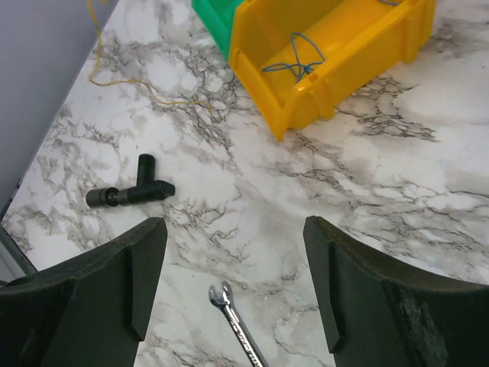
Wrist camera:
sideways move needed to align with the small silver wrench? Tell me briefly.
Close to 0.017 meters left.
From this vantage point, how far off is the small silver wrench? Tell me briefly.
The small silver wrench sits about 0.308 meters away.
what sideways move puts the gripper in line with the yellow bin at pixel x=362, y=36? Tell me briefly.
I'd say 0.097 meters right.
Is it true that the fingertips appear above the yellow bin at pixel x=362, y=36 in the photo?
No.
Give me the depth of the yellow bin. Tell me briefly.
That's 0.229 meters.
